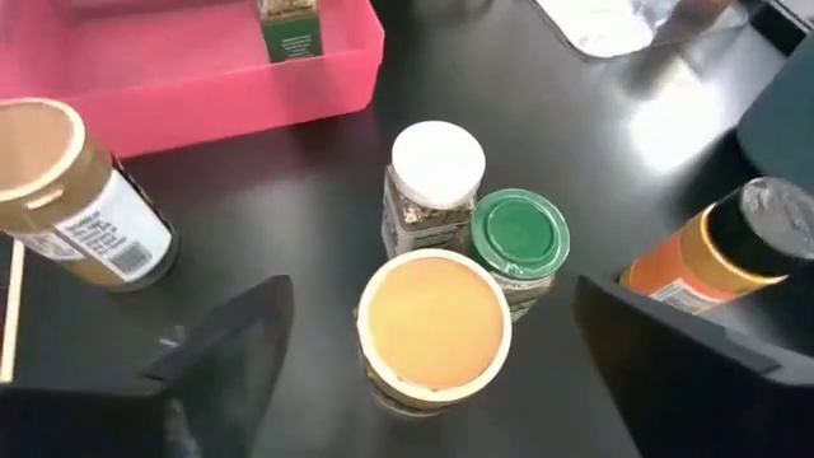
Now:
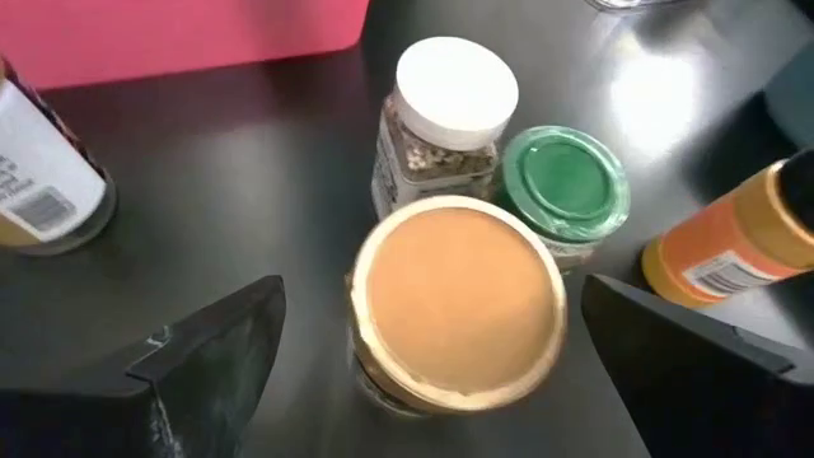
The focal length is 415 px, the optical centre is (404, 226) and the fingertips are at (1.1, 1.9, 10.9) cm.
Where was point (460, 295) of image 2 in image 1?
[434, 321]
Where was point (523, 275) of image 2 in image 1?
[480, 307]
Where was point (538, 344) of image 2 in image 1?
[489, 355]
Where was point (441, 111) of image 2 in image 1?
[426, 182]
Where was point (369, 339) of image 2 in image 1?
[368, 353]
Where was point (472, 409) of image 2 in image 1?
[440, 399]
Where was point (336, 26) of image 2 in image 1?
[351, 94]
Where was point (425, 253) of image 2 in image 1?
[409, 292]
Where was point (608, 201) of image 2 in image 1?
[552, 247]
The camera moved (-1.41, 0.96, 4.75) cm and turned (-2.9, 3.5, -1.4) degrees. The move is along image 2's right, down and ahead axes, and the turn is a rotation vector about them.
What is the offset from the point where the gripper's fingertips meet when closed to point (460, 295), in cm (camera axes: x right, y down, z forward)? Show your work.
Match in image 1: (434, 321)
Lens distortion: small
Without the rotation = (434, 321) rotated by (2.9, -3.5, 1.4) degrees = (406, 299)
Disparity in x = 406 - 460 = -54 px
Pixels from centre = 406 - 404 = 2 px
Depth = (focal length * move right - pixels from centre * move ahead) / disparity = (415 * (-1.41) - 2 * 4.75) / (-54) = (-585.15 - 9.5) / (-54) = -594.65 / (-54) = 11.0 cm
Right of the camera = (x - centre x) * depth / focal length = (460 - 404) * 11.0 / 415 = 1.5 cm
Down from the camera = (y - centre y) * depth / focal length = (295 - 226) * 11.0 / 415 = 1.8 cm
From the fingertips = (right, down, depth) - fingertips = (1.5, 1.8, 11.0) - (1.1, 1.9, 10.9) = (0.4, -0.1, 0.1) cm
Would the fingertips close on that exact spot? yes
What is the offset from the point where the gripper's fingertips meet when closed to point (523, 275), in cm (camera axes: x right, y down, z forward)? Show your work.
Match in image 1: (480, 307)
Lens distortion: small
Without the rotation = (480, 307) rotated by (2.9, -3.5, 1.4) degrees = (452, 286)
Disparity in x = 452 - 523 = -71 px
Pixels from centre = 452 - 404 = 48 px
Depth = (focal length * move right - pixels from centre * move ahead) / disparity = (415 * (-1.41) - 48 * 4.75) / (-71) = (-585.15 - 228) / (-71) = -813.15 / (-71) = 11.5 cm
Right of the camera = (x - centre x) * depth / focal length = (523 - 404) * 11.5 / 415 = 3.3 cm
Down from the camera = (y - centre y) * depth / focal length = (275 - 226) * 11.5 / 415 = 1.4 cm
From the fingertips = (right, down, depth) - fingertips = (3.3, 1.4, 11.5) - (1.1, 1.9, 10.9) = (2.2, -0.5, 0.6) cm
Would the fingertips close on that exact spot? maybe
